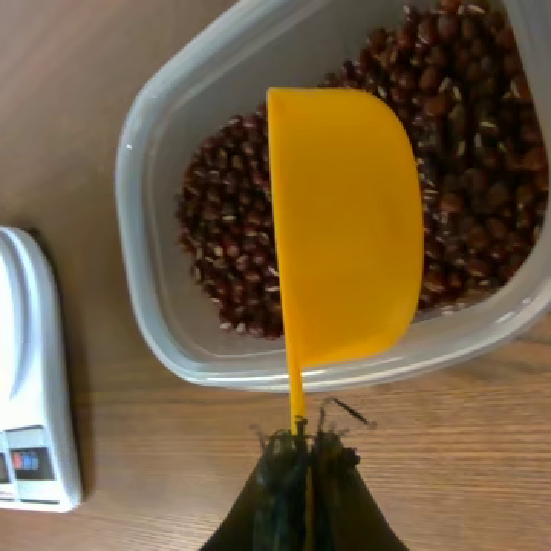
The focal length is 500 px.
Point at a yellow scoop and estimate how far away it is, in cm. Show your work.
Pixel: (342, 161)
Edge pixels: (278, 259), (422, 249)
Size in the image = √((422 - 278)² + (259 - 249)²) = 144 px
True size ≈ 3.0 cm
Depth = focal length × true size / size in the image = 500 × 3.0 / 144 = 10.4 cm
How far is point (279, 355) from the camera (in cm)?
16.3
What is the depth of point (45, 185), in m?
0.40
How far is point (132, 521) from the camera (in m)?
0.32
